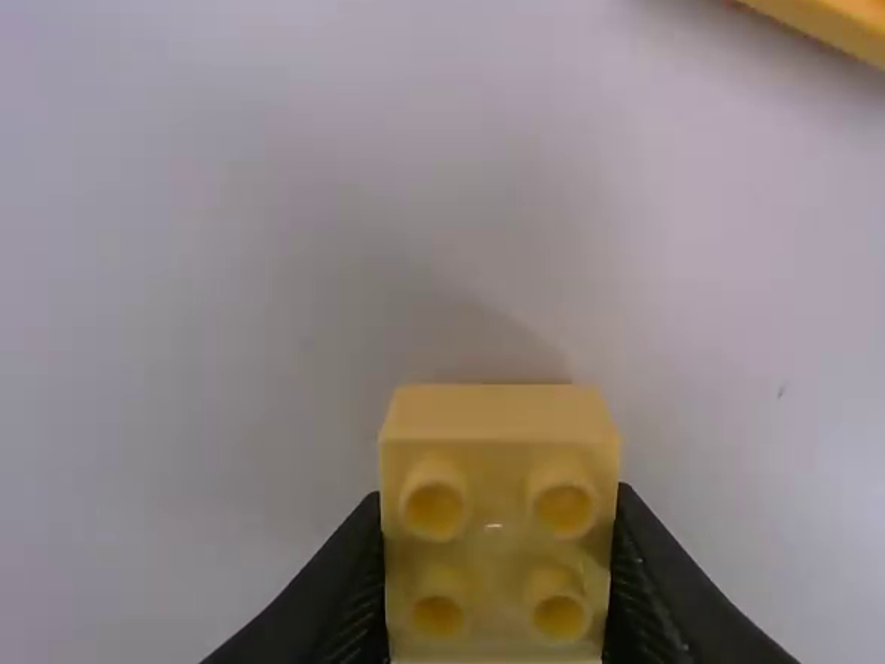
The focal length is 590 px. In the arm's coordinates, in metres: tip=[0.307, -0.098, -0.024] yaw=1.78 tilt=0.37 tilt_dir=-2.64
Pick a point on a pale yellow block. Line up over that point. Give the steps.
Pale yellow block: pixel (497, 446)
Where the gripper would land: (497, 521)
Offset right in the image ≈ 0.002 m
Offset up in the image ≈ 0.018 m
Image right, in the arm's axes = (cos(yaw), sin(yaw)) = (cos(1.78), sin(1.78)) = (-0.208, 0.978)
Image up, in the arm's axes = (-sin(yaw), cos(yaw)) = (-0.978, -0.208)
Move = offset right · image right + offset up · image up = 0.002 · (-0.208, 0.978) + 0.018 · (-0.978, -0.208) = (-0.018, -0.002) m
New position = tip + move = (0.307, -0.098) + (-0.018, -0.002) = (0.289, -0.100) m
Distance to move = √((-0.018)² + (-0.002)²) = 0.018 m
Lined up before moving (within 0.02 m)? 0.018 < 0.02, so yes
